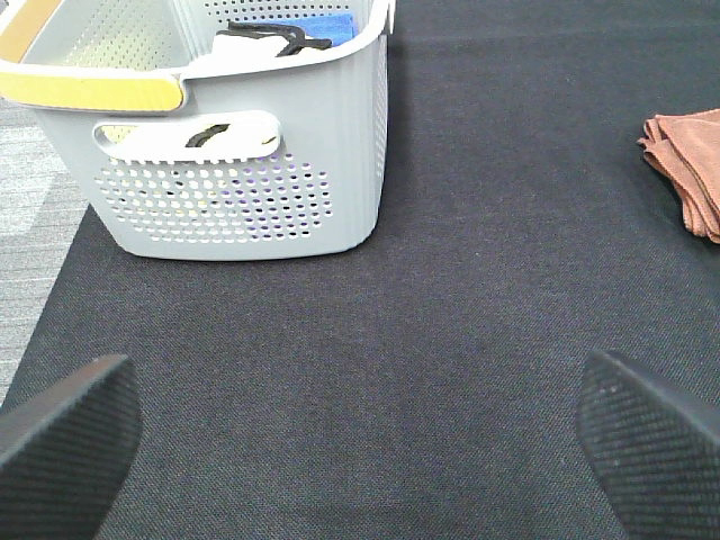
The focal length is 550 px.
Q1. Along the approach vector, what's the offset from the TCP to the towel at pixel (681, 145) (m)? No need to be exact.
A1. 0.36 meters.

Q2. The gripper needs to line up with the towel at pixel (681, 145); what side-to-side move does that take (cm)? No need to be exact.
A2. About 27 centimeters right.

